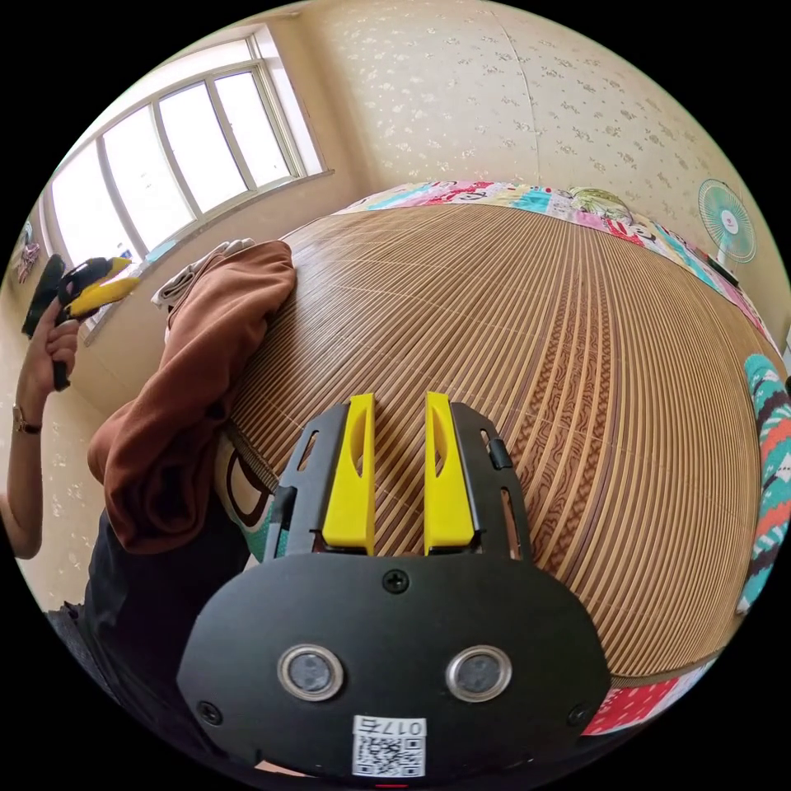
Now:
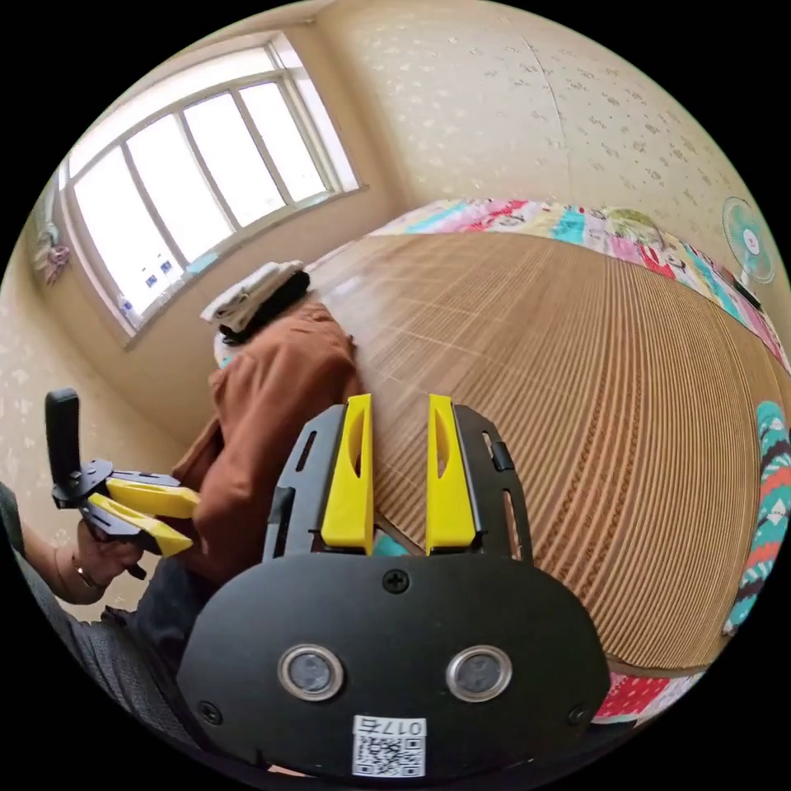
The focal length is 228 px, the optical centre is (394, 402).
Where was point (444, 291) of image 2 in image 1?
[387, 250]
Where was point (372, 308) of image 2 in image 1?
[311, 272]
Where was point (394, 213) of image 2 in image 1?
[357, 196]
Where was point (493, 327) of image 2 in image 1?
[433, 274]
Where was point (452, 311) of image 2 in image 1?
[392, 264]
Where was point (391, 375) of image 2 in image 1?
[314, 327]
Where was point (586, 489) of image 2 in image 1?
[552, 443]
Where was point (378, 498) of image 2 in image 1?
[277, 462]
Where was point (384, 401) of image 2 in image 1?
[300, 354]
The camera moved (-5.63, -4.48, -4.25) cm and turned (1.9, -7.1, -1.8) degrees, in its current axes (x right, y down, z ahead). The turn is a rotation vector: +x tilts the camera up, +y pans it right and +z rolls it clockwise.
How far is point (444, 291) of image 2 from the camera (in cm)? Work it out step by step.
In image 1: (387, 250)
Lens distortion: too large to triangulate
Depth by eye ≈ 40.7 cm
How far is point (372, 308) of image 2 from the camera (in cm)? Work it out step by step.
In image 1: (311, 272)
Lens distortion: too large to triangulate
Depth by eye ≈ 44.7 cm
